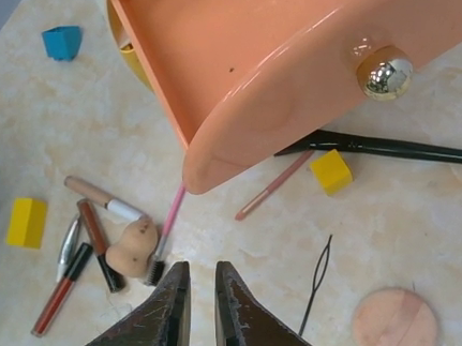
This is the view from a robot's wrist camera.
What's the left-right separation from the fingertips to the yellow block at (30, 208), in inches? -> left: 7.4 inches
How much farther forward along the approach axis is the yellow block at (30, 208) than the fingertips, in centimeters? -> 22.7 centimeters
